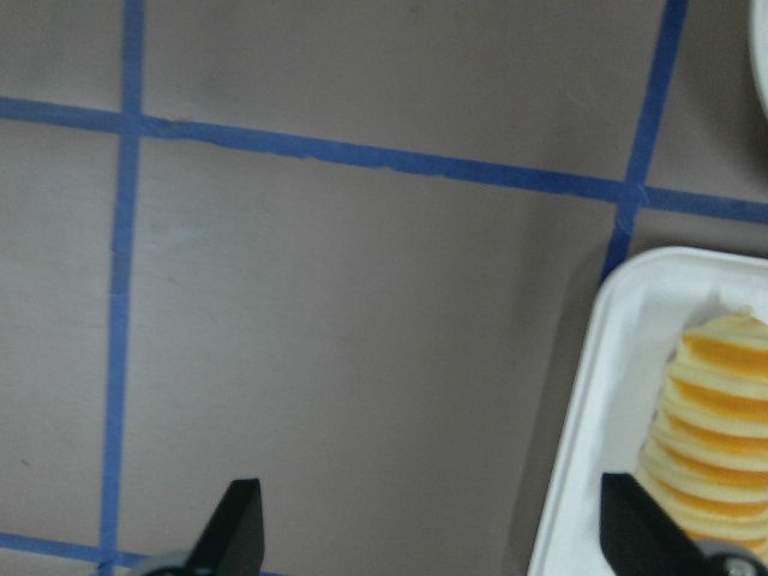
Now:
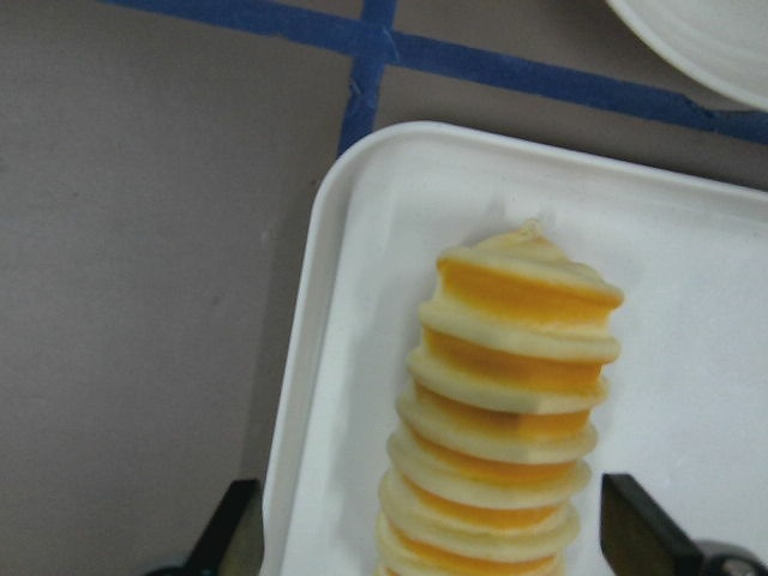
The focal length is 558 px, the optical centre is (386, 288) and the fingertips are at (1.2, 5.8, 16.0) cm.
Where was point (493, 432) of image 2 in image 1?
[736, 451]
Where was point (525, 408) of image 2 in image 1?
[758, 434]
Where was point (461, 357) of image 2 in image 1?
[711, 401]
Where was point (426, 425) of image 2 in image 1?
[683, 447]
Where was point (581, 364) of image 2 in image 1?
out of view
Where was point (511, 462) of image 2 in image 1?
[748, 471]
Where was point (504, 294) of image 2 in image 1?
[742, 362]
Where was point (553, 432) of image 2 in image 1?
out of view
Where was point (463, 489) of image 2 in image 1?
[711, 490]
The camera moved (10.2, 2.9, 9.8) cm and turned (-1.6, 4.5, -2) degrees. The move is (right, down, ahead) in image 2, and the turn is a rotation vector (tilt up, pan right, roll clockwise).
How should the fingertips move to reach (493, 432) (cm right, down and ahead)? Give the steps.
Match in image 1: (736, 451)
Lens distortion: small
Corrected for the turn = (736, 451) rotated by (1.6, -4.5, 2) degrees = (670, 438)
Parallax in x = 670 - 493 = 177 px
Pixels from centre = 670 - 386 = 284 px
Depth = (focal length × move right - pixels from centre × move ahead) / parallax = (558 × 10.2 - 284 × 9.8) / 177 = (5691.6 - 2783.2) / 177 = 2908.4 / 177 = 16.4 cm
Right of the camera = (x - centre x) × depth / focal length = (493 - 386) × 16.4 / 558 = 3.1 cm
Down from the camera = (y - centre y) × depth / focal length = (432 - 288) × 16.4 / 558 = 4.2 cm
Offset = (right, down, depth) - fingertips = (3.1, 4.2, 16.4) - (1.2, 5.8, 16.0) = (1.9, -1.6, 0.4) cm
Between the fingers? maybe
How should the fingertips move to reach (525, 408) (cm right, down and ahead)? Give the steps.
Match in image 1: (758, 434)
Lens distortion: small
Corrected for the turn = (758, 434) rotated by (1.6, -4.5, 2) degrees = (691, 423)
Parallax in x = 691 - 525 = 166 px
Pixels from centre = 691 - 386 = 305 px
Depth = (focal length × move right - pixels from centre × move ahead) / parallax = (558 × 10.2 - 305 × 9.8) / 166 = (5691.6 - 2989) / 166 = 2702.6 / 166 = 16.3 cm
Right of the camera = (x - centre x) × depth / focal length = (525 - 386) × 16.3 / 558 = 4.1 cm
Down from the camera = (y - centre y) × depth / focal length = (408 - 288) × 16.3 / 558 = 3.5 cm
Offset = (right, down, depth) - fingertips = (4.1, 3.5, 16.3) - (1.2, 5.8, 16.0) = (2.9, -2.3, 0.3) cm
Between the fingers? no
